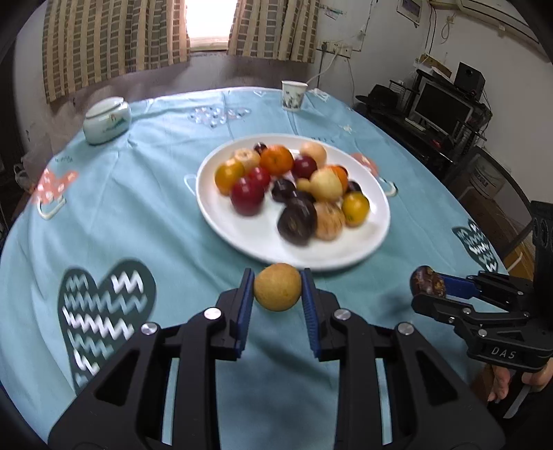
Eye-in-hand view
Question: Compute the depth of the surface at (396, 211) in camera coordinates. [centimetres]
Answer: 30.5 cm.

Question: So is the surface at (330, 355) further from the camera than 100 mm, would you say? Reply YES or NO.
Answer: NO.

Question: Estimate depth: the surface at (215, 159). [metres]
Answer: 0.284 m.

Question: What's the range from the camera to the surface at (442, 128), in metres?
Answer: 1.016 m.

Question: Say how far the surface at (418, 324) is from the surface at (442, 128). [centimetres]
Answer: 147.9 cm.

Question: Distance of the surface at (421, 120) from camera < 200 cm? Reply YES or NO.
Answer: YES.

